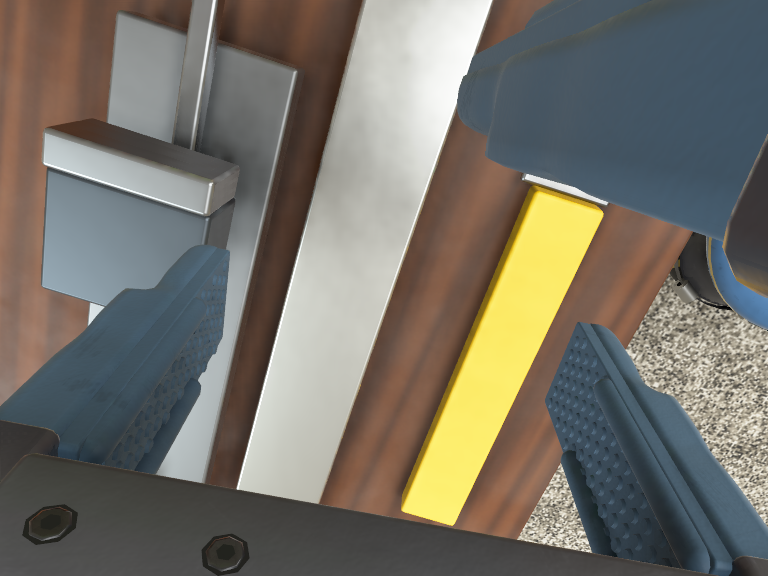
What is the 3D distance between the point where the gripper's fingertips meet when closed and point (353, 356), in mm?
131

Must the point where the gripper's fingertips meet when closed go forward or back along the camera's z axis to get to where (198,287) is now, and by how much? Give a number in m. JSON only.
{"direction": "back", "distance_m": 0.030}

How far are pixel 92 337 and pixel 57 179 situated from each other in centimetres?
12.2

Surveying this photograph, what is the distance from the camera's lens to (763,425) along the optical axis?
1193 millimetres

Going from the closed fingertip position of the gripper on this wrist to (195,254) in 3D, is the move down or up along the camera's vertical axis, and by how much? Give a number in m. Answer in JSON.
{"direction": "up", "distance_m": 0.020}

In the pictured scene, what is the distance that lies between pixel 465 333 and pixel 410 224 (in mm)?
71

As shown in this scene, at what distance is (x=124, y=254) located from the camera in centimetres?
20.3

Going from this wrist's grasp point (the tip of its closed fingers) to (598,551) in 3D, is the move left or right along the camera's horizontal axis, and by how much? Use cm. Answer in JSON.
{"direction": "right", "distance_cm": 4.0}

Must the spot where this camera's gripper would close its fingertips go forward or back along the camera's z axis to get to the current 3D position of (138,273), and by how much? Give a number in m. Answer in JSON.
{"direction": "forward", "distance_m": 0.052}

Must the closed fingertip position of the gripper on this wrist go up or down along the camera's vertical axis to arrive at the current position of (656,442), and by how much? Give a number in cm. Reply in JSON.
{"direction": "down", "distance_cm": 1.9}

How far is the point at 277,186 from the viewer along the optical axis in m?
0.254

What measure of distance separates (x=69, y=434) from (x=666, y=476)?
9.9 cm

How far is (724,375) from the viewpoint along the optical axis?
1.152 m

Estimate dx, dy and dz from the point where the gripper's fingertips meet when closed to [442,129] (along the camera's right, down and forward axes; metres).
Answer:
(0.021, -0.079, 0.080)

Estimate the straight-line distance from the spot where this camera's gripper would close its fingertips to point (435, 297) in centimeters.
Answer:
12.9

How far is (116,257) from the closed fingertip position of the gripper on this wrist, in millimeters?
117

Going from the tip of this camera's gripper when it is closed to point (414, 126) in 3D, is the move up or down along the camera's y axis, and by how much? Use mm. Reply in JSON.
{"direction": "up", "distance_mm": 80}

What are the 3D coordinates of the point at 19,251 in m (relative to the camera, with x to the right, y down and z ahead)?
(-0.191, -0.019, 0.287)

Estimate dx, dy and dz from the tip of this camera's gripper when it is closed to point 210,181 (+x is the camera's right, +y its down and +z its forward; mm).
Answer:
(-63, -48, 34)

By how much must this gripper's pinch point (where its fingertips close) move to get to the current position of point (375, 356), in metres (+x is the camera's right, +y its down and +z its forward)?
(-0.008, 0.026, 0.143)
